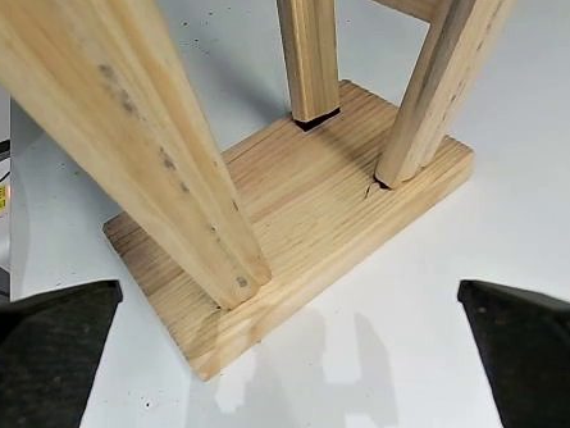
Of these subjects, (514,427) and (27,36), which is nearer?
(514,427)

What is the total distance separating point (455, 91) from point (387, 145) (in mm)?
48

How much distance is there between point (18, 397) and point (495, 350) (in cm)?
9.1

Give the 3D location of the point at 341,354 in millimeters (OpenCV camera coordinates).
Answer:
(32, 81, 214)

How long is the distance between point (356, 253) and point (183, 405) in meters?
0.135

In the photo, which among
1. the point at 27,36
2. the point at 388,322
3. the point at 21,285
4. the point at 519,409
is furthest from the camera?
the point at 21,285

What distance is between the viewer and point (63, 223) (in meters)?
0.323

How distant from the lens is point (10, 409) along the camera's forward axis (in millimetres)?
61

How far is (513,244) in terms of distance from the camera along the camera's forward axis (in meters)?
0.240

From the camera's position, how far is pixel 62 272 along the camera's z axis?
0.291m

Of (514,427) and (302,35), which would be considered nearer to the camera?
(514,427)

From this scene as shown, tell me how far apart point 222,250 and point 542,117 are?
0.276 metres

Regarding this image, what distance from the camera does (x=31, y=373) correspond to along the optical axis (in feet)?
0.219

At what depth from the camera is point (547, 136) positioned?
292 mm

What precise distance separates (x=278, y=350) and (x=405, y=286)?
0.287ft

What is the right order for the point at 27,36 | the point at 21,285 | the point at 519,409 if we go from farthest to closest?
1. the point at 21,285
2. the point at 27,36
3. the point at 519,409

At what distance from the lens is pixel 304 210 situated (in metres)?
0.256

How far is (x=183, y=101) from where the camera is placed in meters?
0.135

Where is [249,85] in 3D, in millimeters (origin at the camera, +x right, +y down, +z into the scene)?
(-34, -122, 398)

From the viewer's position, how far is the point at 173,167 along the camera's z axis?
14.2cm

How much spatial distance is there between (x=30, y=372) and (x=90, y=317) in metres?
0.021

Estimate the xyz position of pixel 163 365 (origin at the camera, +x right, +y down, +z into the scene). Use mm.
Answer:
(-73, 91, 228)

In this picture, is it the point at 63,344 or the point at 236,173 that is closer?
the point at 63,344
